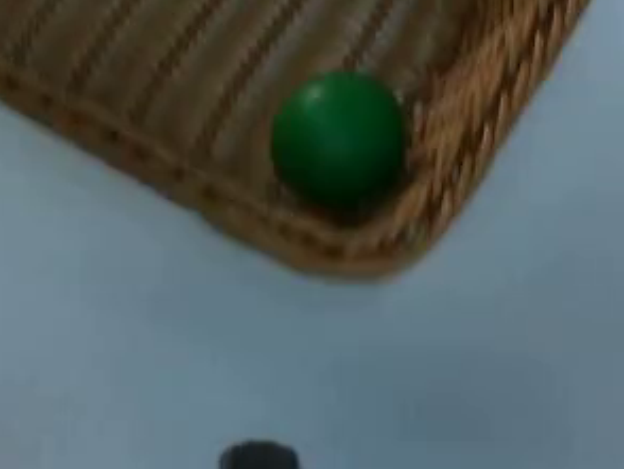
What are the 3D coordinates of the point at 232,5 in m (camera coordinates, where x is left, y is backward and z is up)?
(0.035, -0.565, 0.101)

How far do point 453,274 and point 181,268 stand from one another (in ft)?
0.357

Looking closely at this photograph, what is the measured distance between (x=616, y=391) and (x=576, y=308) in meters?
0.036

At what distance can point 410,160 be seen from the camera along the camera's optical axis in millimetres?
519

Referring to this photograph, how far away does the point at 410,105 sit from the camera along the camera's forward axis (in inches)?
21.56

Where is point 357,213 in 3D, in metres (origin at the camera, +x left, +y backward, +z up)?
(-0.018, -0.517, 0.008)

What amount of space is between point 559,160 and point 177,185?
0.180m

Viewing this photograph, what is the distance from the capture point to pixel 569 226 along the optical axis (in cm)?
53.9

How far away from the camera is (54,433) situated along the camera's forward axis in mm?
480

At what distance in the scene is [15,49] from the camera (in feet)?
1.793

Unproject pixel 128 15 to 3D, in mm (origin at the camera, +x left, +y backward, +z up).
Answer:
(80, -558, 96)

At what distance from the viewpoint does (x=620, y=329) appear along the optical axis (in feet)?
1.708

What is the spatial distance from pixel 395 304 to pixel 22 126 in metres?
0.172

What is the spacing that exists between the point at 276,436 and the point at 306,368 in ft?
0.097

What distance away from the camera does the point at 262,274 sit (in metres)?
0.516

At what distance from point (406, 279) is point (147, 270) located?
0.339 ft

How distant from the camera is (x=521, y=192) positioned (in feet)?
1.785

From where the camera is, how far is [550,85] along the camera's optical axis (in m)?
0.569
